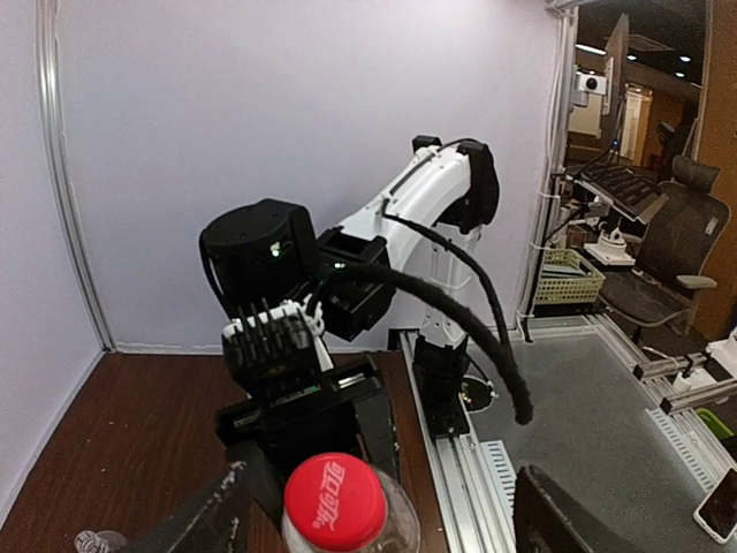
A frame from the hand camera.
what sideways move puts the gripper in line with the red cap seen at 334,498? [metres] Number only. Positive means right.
-0.014
